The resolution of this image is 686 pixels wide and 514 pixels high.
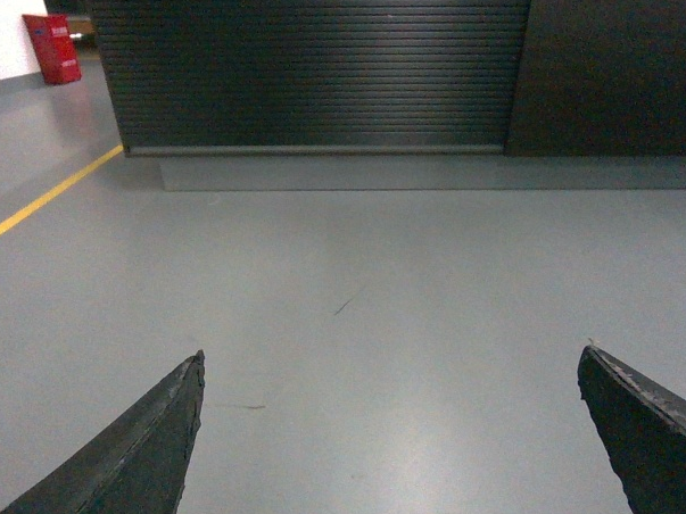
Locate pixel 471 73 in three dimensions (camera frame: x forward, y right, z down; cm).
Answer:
(144.7, 40.9, -58.4)

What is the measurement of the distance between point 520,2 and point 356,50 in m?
0.497

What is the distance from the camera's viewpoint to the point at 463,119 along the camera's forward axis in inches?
59.90

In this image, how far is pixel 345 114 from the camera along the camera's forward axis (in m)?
1.536

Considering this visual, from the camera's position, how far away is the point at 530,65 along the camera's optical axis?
1403 millimetres

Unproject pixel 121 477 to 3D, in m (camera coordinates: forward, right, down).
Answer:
(0.068, -0.034, 0.033)

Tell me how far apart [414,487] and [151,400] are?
706 millimetres

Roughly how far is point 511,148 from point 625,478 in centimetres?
160.1

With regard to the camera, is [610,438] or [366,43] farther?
[366,43]

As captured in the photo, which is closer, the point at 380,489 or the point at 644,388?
the point at 644,388

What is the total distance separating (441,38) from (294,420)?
119.8cm

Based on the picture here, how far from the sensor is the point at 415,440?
2.486 feet

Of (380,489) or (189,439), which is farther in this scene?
(380,489)

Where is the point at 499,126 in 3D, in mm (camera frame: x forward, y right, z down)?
(1527, 527, -437)

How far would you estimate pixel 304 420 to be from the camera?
0.788m

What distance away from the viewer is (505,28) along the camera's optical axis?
1.376m

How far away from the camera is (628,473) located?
0.267ft

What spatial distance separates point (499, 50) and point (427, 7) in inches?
10.33

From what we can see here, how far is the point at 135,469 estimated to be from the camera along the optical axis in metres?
0.072

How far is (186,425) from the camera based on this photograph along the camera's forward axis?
0.290 ft

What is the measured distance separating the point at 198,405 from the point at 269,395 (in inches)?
30.46

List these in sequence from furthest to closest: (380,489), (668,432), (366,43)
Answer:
(366,43), (380,489), (668,432)

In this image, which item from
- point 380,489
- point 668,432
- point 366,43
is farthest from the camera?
point 366,43
